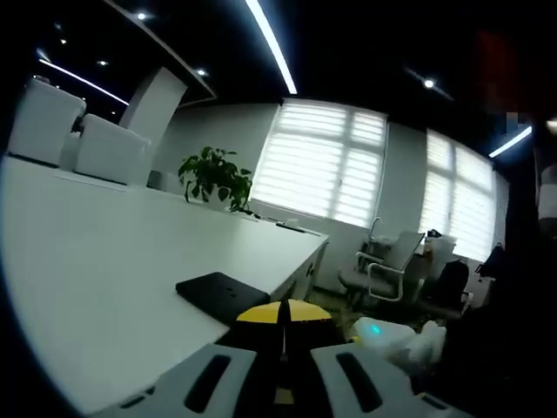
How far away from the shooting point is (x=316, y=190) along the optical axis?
2.423 m

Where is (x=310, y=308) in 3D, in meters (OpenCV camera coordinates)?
(0.015, 0.055, 0.093)

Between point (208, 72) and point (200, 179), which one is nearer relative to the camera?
point (200, 179)

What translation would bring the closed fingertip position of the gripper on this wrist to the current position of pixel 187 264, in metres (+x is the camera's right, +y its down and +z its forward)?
(-0.083, -0.004, 0.018)

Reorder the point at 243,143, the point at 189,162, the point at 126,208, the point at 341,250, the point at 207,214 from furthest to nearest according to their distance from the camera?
1. the point at 243,143
2. the point at 341,250
3. the point at 189,162
4. the point at 207,214
5. the point at 126,208

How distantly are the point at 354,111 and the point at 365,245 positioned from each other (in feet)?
6.608

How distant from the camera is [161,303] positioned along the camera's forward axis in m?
0.075

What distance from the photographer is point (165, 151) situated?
129.98 inches

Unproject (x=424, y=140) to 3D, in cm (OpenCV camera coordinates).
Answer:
(210.5, -107.1, 198.7)

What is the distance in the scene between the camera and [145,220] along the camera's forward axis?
0.227m

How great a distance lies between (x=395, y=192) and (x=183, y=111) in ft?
14.979

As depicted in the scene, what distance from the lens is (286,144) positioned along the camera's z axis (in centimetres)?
262.5

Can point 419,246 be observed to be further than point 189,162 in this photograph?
Yes

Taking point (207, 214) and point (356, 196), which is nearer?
point (207, 214)

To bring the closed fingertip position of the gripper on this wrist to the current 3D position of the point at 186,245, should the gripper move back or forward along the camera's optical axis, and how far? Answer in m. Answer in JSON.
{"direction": "forward", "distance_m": 0.070}

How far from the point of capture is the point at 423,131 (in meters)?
1.995

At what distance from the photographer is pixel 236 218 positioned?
2.518 ft

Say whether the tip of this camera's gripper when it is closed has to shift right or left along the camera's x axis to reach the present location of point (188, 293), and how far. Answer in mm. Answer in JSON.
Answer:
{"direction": "left", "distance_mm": 53}

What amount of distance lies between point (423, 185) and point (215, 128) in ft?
11.615

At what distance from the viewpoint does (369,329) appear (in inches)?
3.74

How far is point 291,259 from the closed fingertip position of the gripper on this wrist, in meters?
0.163

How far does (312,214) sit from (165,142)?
11.878 ft

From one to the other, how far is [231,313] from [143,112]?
10.351ft

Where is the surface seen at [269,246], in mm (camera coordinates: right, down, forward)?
(-28, 66, 353)

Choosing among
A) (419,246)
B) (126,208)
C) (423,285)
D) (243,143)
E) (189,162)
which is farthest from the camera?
(243,143)

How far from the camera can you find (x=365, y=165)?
7.457ft

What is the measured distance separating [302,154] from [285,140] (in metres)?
0.373
